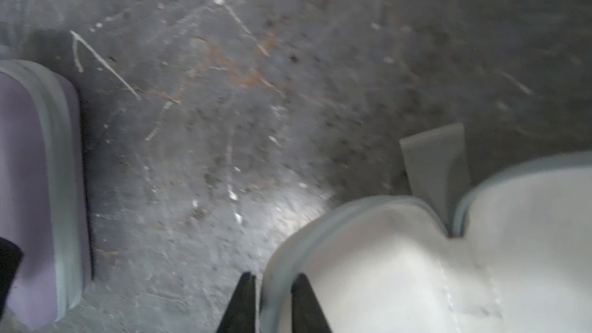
fingertips → the cream sleeve at (549, 244) - 97 mm
